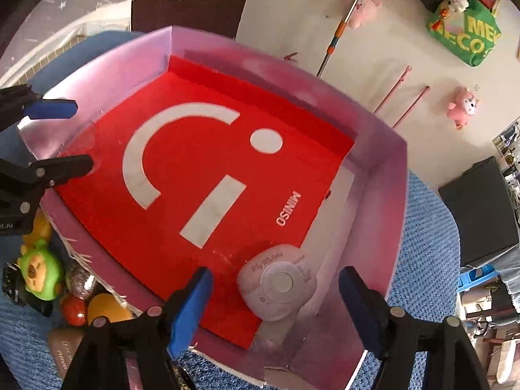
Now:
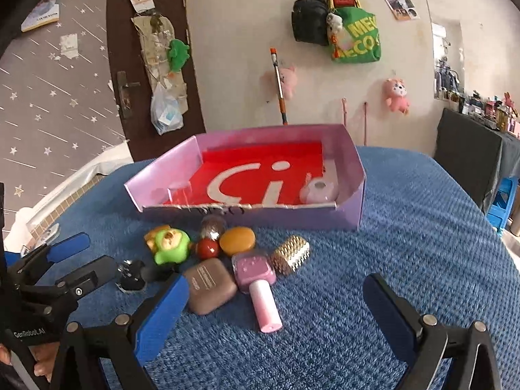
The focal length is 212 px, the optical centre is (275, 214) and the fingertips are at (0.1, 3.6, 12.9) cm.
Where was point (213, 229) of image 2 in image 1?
[82, 281]
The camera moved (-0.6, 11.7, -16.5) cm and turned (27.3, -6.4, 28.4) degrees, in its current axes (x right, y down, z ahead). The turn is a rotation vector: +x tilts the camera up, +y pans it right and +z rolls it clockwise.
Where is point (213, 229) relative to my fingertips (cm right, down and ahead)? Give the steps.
Match in image 1: (82, 281)
Lens distortion: too large to triangulate
Depth by eye ≈ 21.9 cm
Right of the camera ≈ -6.6 cm
Down from the camera ≈ 1.6 cm
Offset = (right, down, depth) - fingertips = (-6.6, 1.6, 21.9) - (0.1, 3.6, 12.9) = (-6.7, -2.0, 9.0) cm
Is that point where the fingertips would close? no
